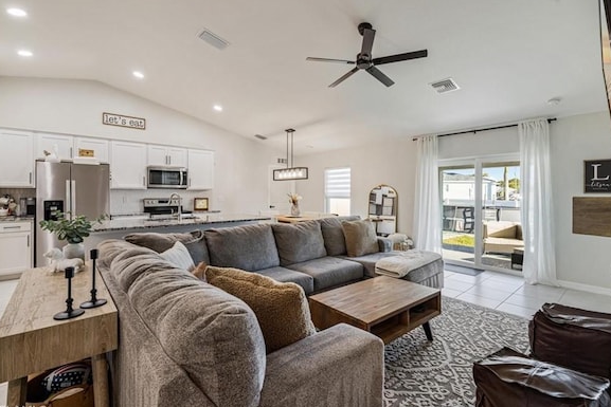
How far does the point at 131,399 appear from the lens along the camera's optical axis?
105 cm

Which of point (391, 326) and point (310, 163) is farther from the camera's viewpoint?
point (310, 163)

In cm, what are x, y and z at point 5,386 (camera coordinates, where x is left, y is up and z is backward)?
(209, -128, -212)

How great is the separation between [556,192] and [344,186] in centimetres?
400

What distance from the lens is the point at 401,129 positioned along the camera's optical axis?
5342 millimetres

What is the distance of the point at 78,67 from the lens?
181 inches

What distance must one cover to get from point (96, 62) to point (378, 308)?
17.3 ft

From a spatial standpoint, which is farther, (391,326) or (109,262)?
(391,326)

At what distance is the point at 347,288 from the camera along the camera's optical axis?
8.72 feet

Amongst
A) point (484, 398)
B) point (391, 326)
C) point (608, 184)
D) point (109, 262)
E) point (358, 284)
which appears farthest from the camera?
point (608, 184)

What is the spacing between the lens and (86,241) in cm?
306

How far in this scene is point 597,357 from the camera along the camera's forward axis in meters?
1.53

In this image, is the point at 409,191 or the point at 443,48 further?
the point at 409,191

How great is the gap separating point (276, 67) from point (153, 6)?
148 cm

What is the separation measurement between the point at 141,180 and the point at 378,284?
4.98 meters

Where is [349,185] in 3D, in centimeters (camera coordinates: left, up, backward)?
(-107, 43, -688)

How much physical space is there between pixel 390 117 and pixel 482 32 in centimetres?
226

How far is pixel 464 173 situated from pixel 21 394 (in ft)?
18.7

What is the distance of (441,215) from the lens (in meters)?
5.36

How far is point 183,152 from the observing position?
6167 mm

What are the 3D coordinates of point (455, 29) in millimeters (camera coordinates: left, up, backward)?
(-1425, 1654, -2677)

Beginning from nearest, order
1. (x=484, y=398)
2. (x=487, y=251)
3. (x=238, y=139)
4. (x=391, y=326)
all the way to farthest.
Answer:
(x=484, y=398) < (x=391, y=326) < (x=487, y=251) < (x=238, y=139)

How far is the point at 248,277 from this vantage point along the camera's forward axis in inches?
53.1
